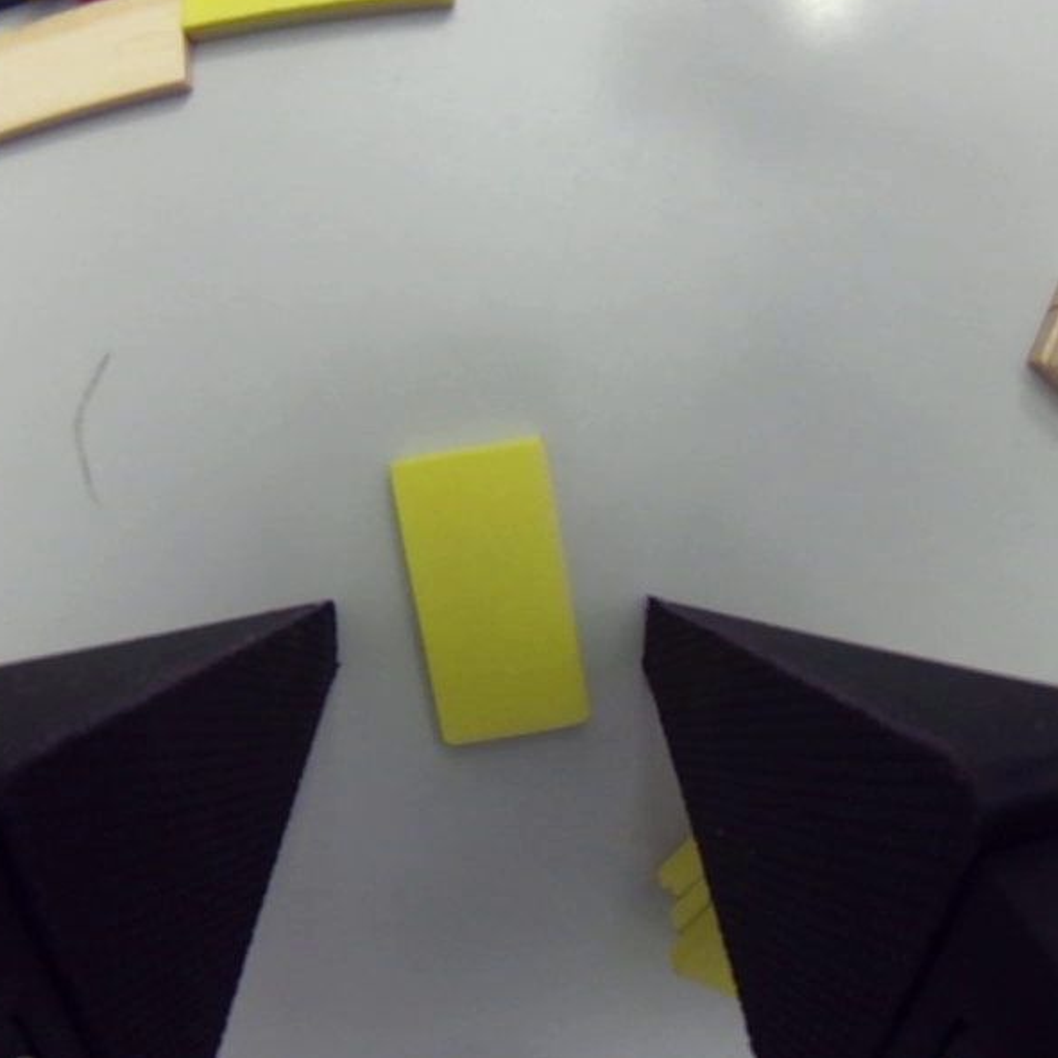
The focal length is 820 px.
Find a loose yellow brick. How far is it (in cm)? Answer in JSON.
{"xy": [486, 588], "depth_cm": 11.1}
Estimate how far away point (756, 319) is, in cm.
11.4
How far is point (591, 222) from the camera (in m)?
0.114
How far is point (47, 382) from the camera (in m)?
0.114
